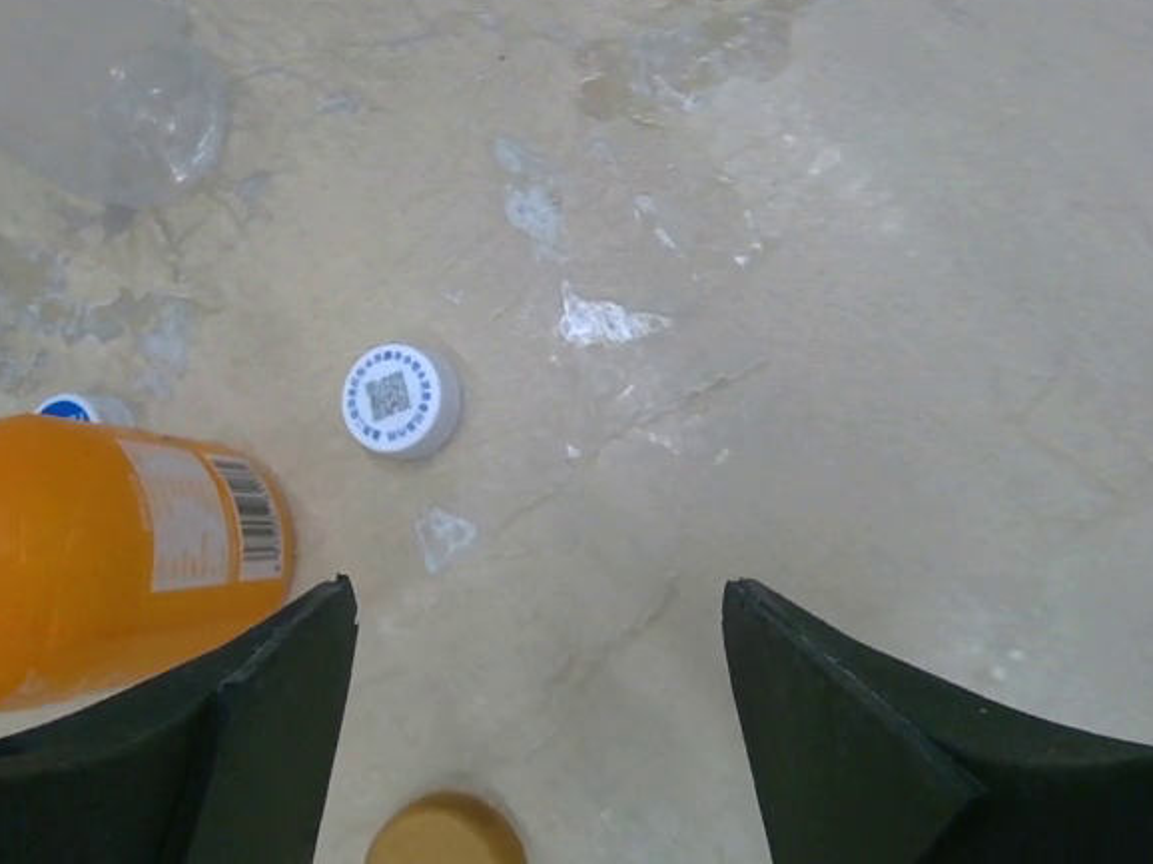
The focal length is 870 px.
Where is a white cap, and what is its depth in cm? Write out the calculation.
Pixel: (397, 386)
Edge pixels: (344, 390), (460, 413)
Span in pixels = sqrt((460 - 344)^2 + (413 - 390)^2) = 118 px
Actual span ≈ 3.1 cm
Distance = focal length * actual span / span in pixels = 870 * 3.1 / 118 = 22.9 cm
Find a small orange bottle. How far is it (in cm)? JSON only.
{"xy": [10, 565], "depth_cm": 16.2}
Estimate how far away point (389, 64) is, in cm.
25.8
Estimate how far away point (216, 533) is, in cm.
20.5
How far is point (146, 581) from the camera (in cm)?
18.3
